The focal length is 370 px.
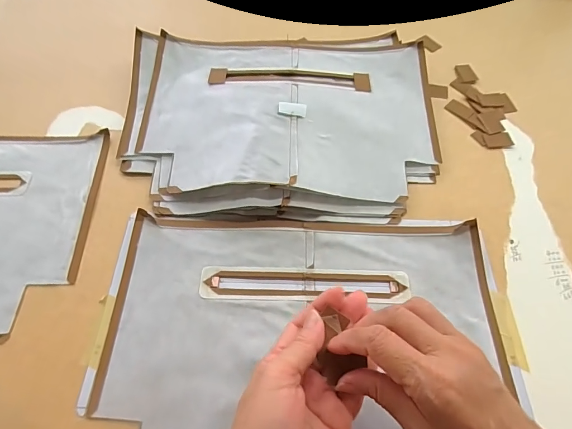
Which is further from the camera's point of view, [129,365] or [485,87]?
[485,87]

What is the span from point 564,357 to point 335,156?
0.290 metres

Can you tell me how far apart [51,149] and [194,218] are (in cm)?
19.5

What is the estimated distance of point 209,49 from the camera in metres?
0.489

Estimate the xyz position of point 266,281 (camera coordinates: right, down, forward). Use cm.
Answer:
(-1.9, 6.5, 35.9)

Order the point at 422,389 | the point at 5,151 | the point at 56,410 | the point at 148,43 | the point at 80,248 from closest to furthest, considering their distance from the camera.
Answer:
the point at 422,389
the point at 56,410
the point at 80,248
the point at 5,151
the point at 148,43

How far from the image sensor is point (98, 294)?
35.1 centimetres

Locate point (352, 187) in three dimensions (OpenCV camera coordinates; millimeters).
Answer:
(70, -28, 396)

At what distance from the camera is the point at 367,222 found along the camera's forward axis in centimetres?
39.3

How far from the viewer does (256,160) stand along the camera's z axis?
391 mm

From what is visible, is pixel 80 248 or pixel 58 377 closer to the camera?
pixel 58 377

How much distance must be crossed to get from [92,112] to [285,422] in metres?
0.423

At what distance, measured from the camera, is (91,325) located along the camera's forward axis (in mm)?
337

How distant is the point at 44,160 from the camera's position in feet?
1.370

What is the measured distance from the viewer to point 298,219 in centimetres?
38.7

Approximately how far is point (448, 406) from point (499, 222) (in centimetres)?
25.6

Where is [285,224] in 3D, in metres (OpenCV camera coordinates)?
(-0.001, 0.010, 0.386)

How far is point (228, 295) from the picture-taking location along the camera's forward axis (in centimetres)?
35.4

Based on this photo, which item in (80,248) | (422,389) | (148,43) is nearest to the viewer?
(422,389)

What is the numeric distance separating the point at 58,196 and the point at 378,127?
1.205 ft

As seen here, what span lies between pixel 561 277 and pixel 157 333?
0.389 meters

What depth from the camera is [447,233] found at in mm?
380

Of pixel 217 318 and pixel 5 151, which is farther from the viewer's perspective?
pixel 5 151
